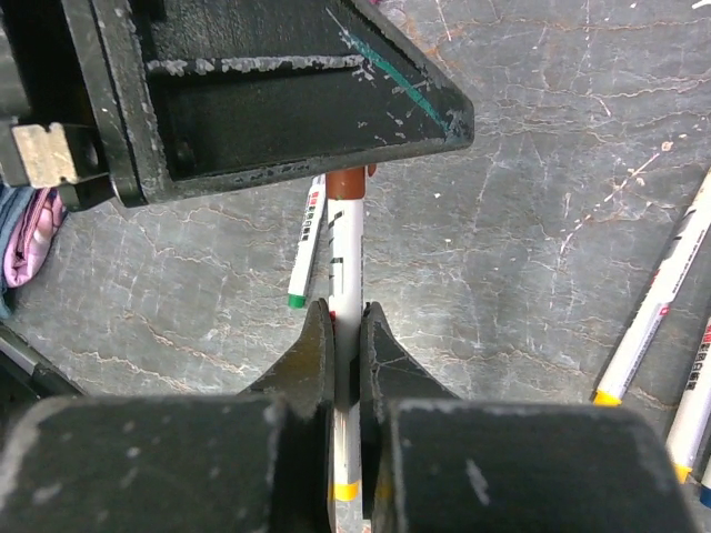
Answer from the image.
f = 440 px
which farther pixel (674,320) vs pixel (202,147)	Pixel (674,320).
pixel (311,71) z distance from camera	9cm.
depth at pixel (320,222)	26cm.
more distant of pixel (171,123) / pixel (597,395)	Pixel (597,395).
